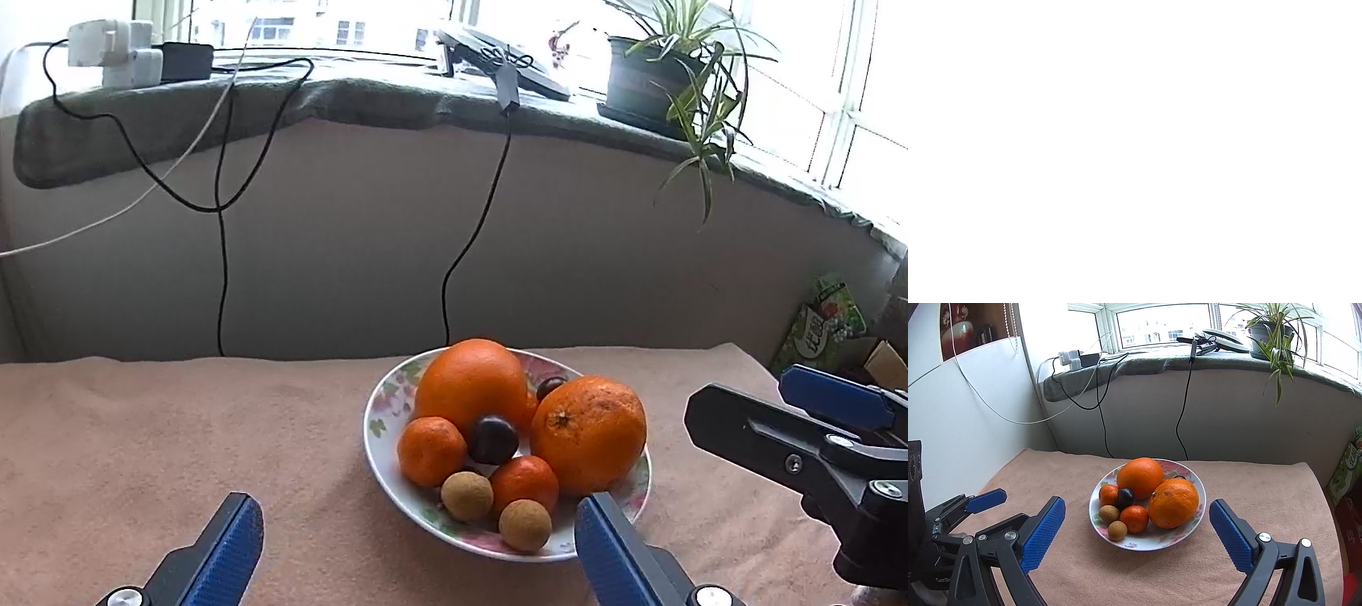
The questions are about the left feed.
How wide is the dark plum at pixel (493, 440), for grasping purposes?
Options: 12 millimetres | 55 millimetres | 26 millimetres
26 millimetres
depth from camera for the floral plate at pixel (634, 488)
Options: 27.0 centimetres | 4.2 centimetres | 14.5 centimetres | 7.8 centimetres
27.0 centimetres
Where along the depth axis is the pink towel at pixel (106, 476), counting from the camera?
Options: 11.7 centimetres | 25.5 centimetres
25.5 centimetres
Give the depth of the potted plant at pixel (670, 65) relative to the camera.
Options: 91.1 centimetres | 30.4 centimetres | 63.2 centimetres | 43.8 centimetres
43.8 centimetres
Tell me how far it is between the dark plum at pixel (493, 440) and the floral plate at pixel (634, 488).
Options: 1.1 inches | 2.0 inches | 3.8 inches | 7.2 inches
3.8 inches
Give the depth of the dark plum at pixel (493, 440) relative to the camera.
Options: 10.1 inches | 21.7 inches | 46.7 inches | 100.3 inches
10.1 inches
